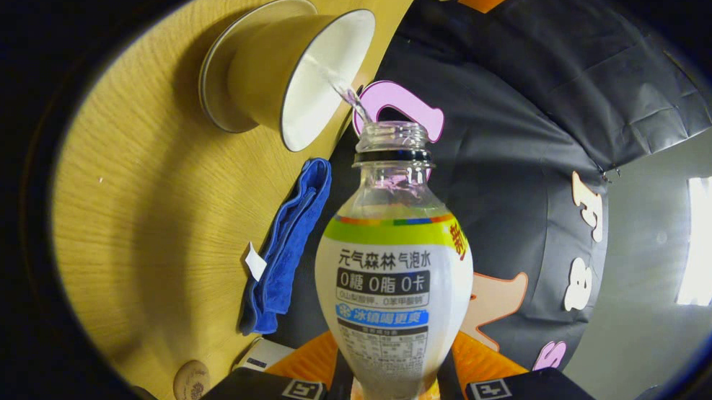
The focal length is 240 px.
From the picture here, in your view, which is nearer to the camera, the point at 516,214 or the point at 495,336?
the point at 495,336

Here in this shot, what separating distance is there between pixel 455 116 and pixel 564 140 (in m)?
0.667

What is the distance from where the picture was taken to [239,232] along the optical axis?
0.308 metres

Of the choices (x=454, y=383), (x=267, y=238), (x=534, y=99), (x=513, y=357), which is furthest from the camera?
(x=534, y=99)

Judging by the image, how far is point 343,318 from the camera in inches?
2.86

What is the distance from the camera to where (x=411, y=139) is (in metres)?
0.086

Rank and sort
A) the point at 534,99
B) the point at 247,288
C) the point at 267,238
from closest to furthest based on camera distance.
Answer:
the point at 247,288, the point at 267,238, the point at 534,99

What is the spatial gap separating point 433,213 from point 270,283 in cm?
42.9

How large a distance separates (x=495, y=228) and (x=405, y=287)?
2.463 ft

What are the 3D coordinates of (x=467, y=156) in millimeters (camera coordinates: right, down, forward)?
(410, -197, 779)

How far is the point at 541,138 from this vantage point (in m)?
0.800

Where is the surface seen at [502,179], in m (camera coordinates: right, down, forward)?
(0.555, -0.102, 0.756)

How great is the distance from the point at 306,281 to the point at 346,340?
59.3 centimetres

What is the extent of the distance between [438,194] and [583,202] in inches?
34.02

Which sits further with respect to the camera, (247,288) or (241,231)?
(247,288)

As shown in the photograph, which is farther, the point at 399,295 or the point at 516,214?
the point at 516,214

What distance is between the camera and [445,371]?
2.77 inches

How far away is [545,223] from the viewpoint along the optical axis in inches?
26.90

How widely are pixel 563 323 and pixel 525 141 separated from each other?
3.208 feet

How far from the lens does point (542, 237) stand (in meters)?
0.658

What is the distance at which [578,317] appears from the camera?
577 mm

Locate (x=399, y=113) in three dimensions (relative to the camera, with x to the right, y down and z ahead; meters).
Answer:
(0.139, -0.348, 0.751)

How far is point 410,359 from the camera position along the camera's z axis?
2.67 inches
